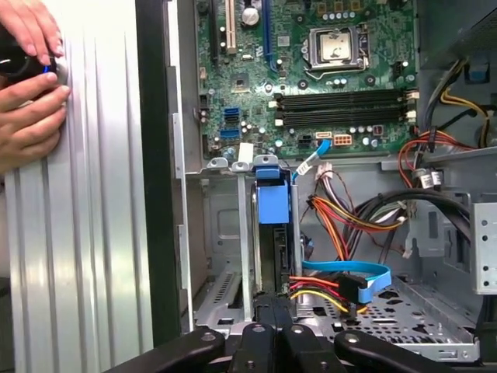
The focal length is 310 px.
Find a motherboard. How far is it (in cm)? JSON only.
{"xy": [297, 73], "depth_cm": 35.5}
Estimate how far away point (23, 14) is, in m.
0.349
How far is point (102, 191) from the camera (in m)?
0.394
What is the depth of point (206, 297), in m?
0.285
